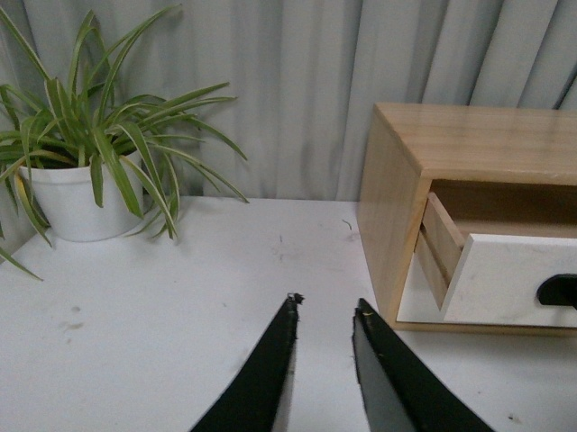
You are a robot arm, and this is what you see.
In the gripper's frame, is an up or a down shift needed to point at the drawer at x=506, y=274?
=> down
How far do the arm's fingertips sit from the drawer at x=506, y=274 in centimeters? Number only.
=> 21.1
